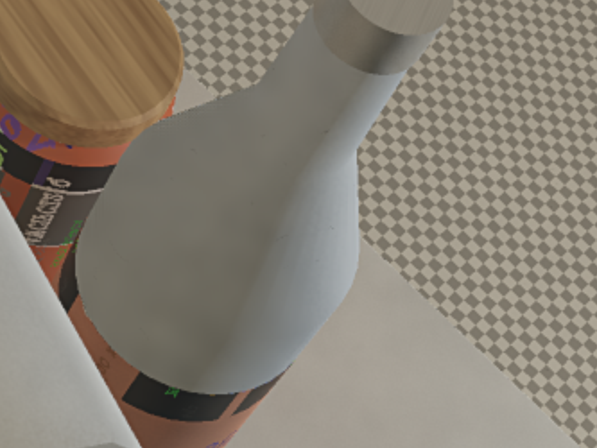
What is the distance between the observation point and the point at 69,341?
0.386 meters

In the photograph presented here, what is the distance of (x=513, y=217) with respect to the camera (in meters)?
1.791

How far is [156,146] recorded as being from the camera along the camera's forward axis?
22.96 inches

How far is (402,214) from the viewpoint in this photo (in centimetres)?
175.0

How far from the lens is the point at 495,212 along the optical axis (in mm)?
1787

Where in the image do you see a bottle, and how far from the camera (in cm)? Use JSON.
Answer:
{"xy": [239, 233], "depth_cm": 56.2}
